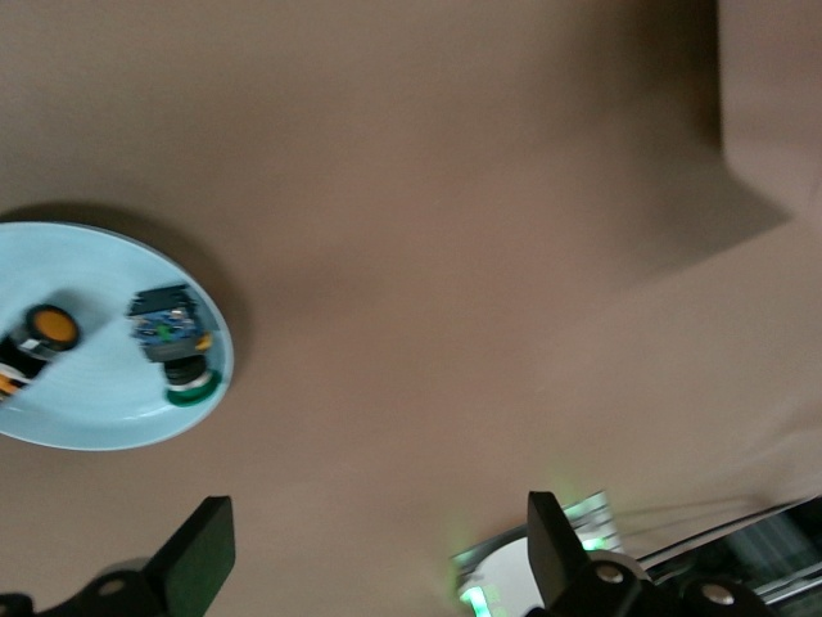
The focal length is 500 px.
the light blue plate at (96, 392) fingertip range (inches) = 11.8
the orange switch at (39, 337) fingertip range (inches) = 10.0
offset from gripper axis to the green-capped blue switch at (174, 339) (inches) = left 5.7, up 1.3
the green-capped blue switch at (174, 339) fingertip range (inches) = 8.4
